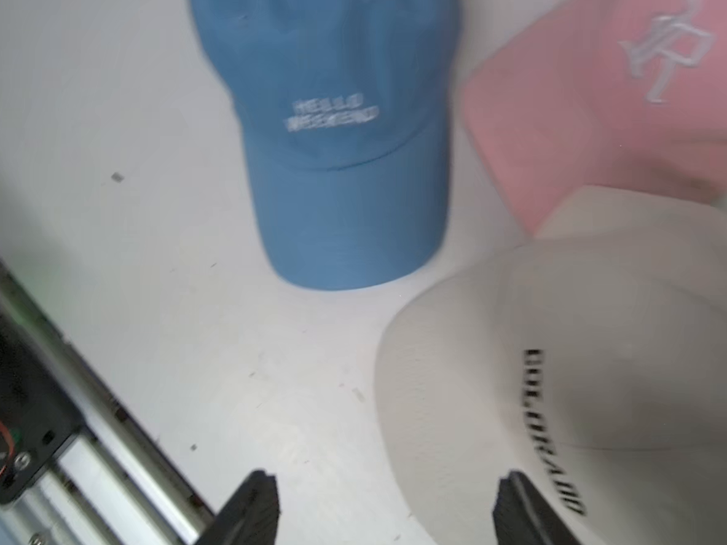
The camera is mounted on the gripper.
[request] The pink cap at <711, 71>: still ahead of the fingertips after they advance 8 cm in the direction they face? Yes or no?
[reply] Yes
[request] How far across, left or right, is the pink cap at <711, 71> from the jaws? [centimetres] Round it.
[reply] Right 18 cm
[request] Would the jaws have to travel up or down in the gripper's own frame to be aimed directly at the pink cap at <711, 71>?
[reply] Up
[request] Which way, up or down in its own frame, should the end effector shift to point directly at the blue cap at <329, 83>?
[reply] Up
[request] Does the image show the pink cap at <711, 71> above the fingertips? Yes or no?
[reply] Yes
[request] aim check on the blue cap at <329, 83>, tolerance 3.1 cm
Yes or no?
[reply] No
